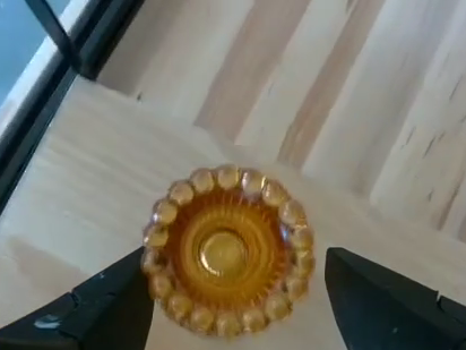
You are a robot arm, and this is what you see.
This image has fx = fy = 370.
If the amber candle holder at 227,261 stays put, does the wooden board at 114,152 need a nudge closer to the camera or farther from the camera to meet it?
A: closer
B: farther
A
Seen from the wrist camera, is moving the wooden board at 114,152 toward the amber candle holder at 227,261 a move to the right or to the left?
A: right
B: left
A
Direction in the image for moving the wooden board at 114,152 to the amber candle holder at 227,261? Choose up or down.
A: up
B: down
B
